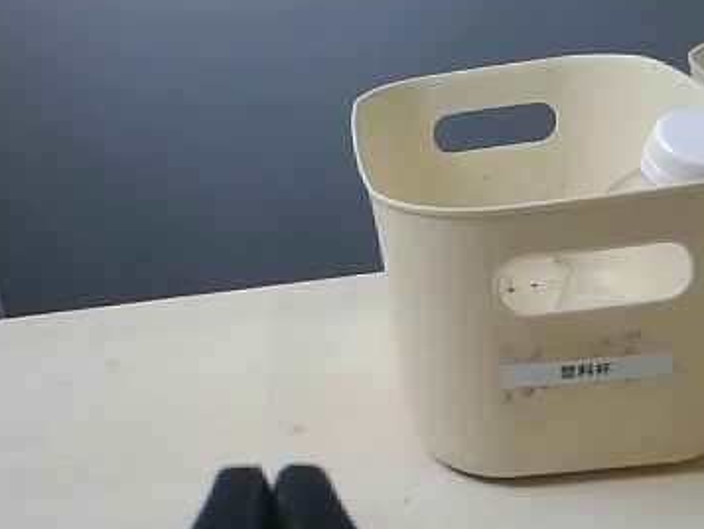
the bottle near column 697, row 147 camera range = 46 cm
depth of the spot at column 137, row 494 = 51 cm
the spot at column 476, row 46 vs the spot at column 281, row 358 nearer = the spot at column 281, row 358
farther of the spot at column 0, row 121 and the spot at column 243, row 464 = the spot at column 0, row 121
d(the bottle near column 697, row 147, the spot at column 137, row 494) = 32 cm
